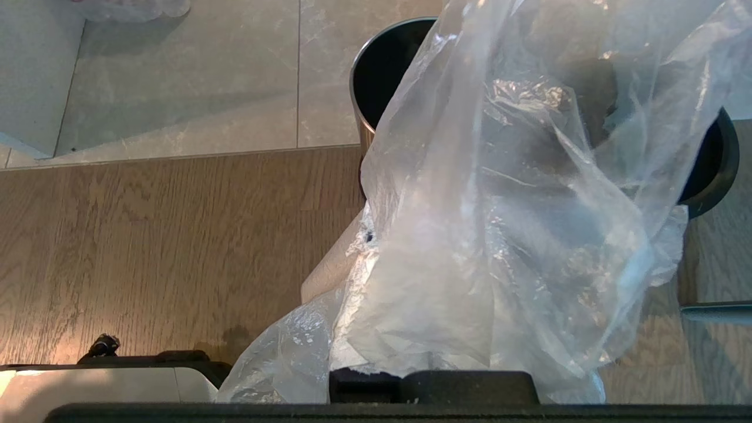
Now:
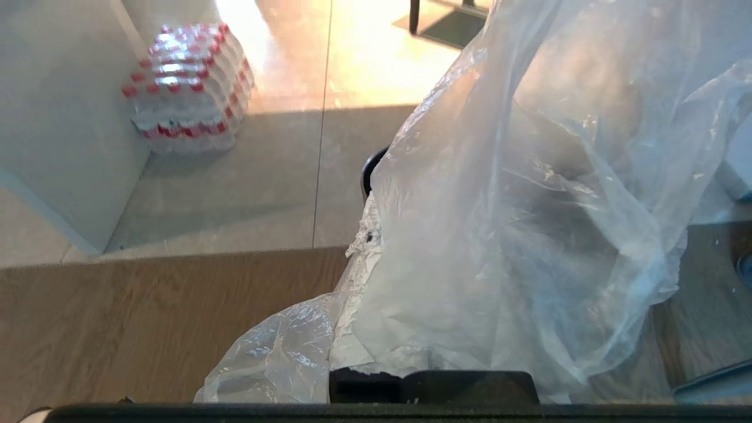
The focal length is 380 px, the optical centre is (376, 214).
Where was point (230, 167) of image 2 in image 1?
[189, 41]
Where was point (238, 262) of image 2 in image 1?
[213, 167]
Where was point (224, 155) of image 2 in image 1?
[179, 23]
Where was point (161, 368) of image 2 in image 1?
[143, 286]
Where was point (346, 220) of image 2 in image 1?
[336, 112]
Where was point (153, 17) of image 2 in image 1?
out of view
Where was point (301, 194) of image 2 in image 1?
[279, 79]
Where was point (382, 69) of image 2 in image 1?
out of view
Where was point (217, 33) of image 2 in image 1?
out of view
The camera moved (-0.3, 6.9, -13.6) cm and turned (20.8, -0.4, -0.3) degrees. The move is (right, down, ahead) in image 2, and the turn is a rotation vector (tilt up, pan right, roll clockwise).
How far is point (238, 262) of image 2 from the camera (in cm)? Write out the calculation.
In image 1: (213, 167)
Lens distortion: small
Corrected for the turn = (213, 167) rotated by (-20.8, 0.4, 0.3) degrees = (213, 306)
Shift in y = 306 - 262 = 44 px
Pixels from centre = 306 - 214 = 92 px
Depth = (focal length * move down - pixels from centre * move ahead) / shift = (380 * 6.9 - 92 * (-13.6)) / 44 = (2622 - (-1251.2)) / 44 = 3873.2 / 44 = 88.0 cm
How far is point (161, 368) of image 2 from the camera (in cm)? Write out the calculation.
In image 1: (143, 286)
Lens distortion: small
Corrected for the turn = (143, 286) rotated by (-20.8, 0.4, 0.3) degrees = (111, 445)
Shift in y = 445 - 368 = 77 px
Pixels from centre = 445 - 214 = 231 px
Depth = (focal length * move down - pixels from centre * move ahead) / shift = (380 * 6.9 - 231 * (-13.6)) / 77 = (2622 - (-3141.6)) / 77 = 5763.6 / 77 = 74.9 cm
